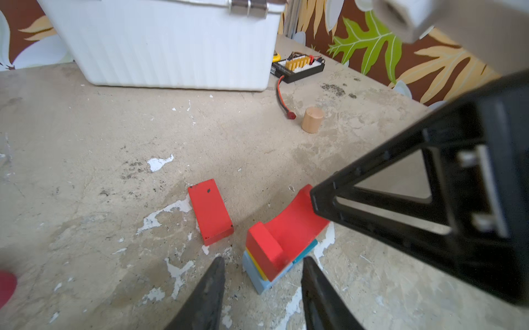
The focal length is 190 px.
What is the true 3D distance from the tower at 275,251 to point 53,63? 54.7 centimetres
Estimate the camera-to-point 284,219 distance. 13.6 centimetres
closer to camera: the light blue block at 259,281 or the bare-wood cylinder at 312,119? The light blue block
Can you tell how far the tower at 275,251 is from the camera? 11.3 centimetres
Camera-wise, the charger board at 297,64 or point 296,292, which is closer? Point 296,292
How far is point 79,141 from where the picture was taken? 23.8 centimetres
